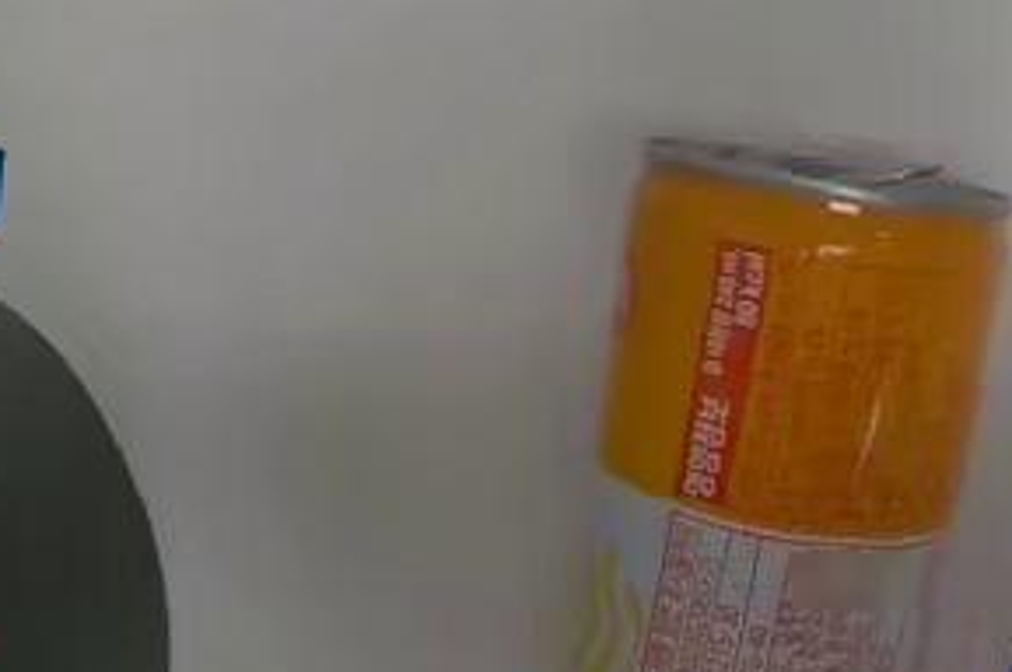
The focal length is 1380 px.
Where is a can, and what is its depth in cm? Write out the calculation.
Pixel: (793, 393)
Edge pixels: (580, 580), (921, 647)
Apparent span = √((921 - 580)² + (647 - 580)²) = 348 px
Real span ≈ 4.8 cm
Distance = focal length · real span / apparent span = 1380 · 4.8 / 348 = 19.0 cm
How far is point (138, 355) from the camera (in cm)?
30.0
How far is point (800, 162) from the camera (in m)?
0.221
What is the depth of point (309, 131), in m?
0.273
